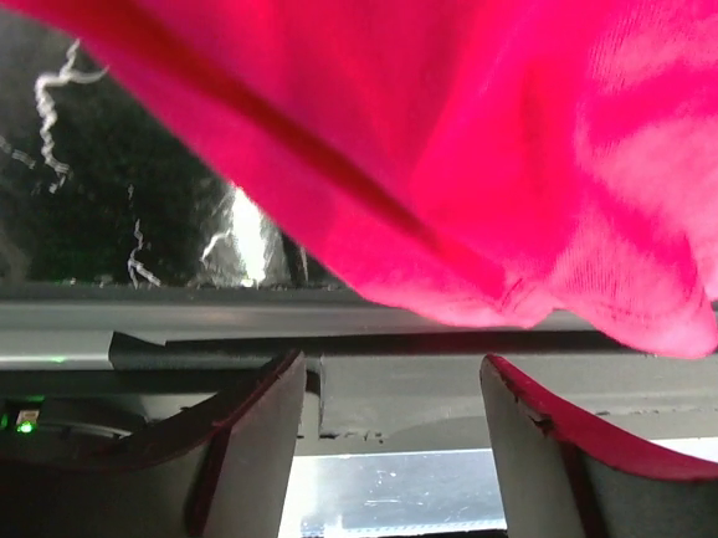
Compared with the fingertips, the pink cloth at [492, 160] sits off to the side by 2.0 centimetres to the right.
